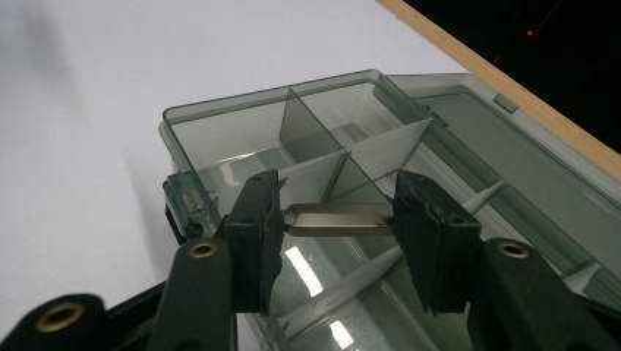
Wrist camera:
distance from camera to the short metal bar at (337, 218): 9.1 cm
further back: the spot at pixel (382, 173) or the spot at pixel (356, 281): the spot at pixel (382, 173)
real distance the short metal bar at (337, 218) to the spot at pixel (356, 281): 3.5 cm
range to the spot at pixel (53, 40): 21.4 cm
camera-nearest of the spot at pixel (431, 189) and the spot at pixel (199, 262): the spot at pixel (199, 262)
